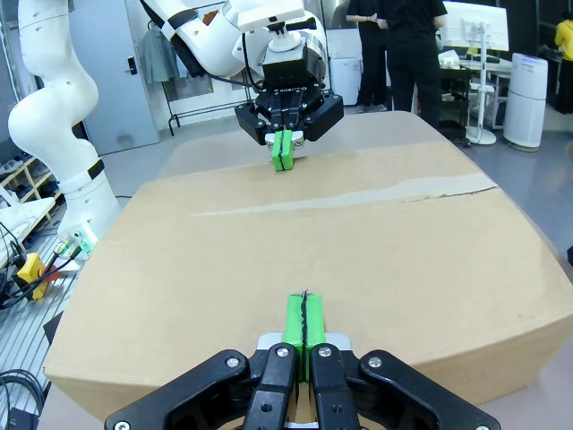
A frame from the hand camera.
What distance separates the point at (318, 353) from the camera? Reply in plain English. Maybe 10.1 centimeters.
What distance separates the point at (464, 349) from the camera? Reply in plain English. Maybe 13.4 centimeters.
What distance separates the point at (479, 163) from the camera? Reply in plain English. Maybe 230.6 centimeters.
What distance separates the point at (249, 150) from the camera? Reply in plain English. Maybe 64.7 centimeters.
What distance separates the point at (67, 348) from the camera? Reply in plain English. Maybe 16.2 centimeters.
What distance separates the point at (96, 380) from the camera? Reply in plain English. Maybe 14.4 centimeters.
